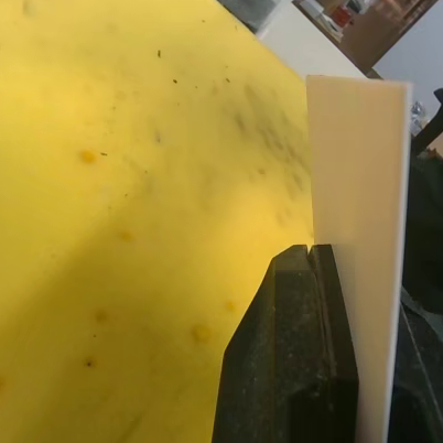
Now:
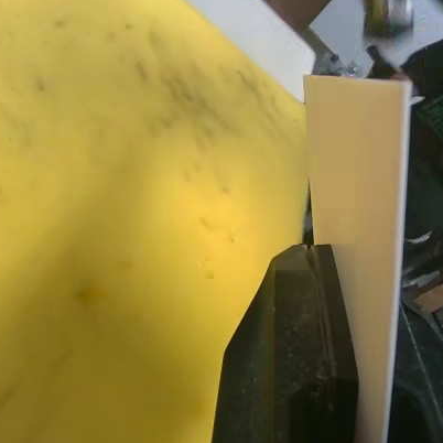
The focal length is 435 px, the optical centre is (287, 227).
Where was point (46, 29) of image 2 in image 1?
[163, 86]
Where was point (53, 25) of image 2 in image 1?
[168, 82]
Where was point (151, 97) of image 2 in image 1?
[247, 146]
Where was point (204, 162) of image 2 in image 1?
[293, 208]
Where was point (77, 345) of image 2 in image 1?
[190, 382]
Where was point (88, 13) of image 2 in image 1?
[195, 70]
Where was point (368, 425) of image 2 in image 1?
on the gripper
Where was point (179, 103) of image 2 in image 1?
[270, 151]
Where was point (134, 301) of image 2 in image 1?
hidden
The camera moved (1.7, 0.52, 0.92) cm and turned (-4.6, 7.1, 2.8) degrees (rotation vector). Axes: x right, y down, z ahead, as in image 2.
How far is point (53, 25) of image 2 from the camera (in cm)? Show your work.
In image 1: (168, 82)
Lens distortion: too large to triangulate
Depth ≈ 20.5 cm
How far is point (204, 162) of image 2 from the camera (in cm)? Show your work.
In image 1: (293, 208)
Lens distortion: small
Corrected for the turn = (293, 208) rotated by (4.6, -7.1, -2.8) degrees = (237, 174)
Shift in x = 237 - 204 = 33 px
Pixels from centre = 237 - 287 = -50 px
Depth = (focal length · move right - pixels from centre · move ahead) / shift = (435 · 1.7 - (-50) · 0.92) / 33 = (739.5 - (-46)) / 33 = 785.5 / 33 = 23.8 cm
